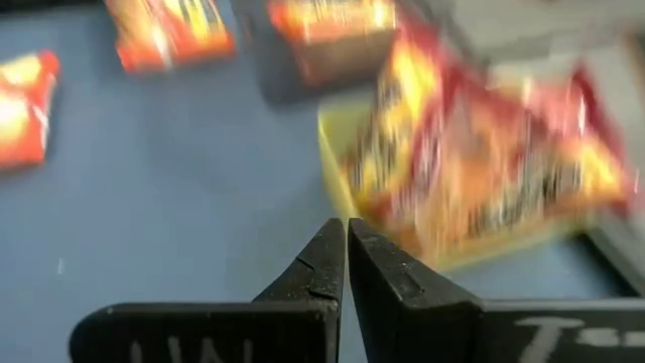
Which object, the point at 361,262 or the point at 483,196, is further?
the point at 483,196

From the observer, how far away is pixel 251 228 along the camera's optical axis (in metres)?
0.25

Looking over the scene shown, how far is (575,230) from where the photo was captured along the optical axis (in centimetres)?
26.1

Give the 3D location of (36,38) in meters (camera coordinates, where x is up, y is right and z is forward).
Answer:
(0.150, -0.303, 0.346)

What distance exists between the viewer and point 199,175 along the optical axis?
270mm

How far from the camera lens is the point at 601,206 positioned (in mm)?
197

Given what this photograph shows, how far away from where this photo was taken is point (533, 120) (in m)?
0.20

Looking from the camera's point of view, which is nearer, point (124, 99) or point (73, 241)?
point (73, 241)

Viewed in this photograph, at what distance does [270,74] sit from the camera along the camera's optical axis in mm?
340

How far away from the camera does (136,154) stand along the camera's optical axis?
276 millimetres

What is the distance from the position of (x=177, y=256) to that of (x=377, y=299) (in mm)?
197

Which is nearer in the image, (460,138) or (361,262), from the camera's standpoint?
(361,262)

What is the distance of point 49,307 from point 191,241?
0.09 m

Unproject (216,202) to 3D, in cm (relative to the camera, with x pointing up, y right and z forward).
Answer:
(-1.7, -8.3, 25.8)

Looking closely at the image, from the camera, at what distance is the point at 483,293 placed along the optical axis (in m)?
0.23

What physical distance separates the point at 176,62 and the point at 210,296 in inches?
9.32

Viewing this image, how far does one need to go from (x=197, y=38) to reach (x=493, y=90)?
274 millimetres
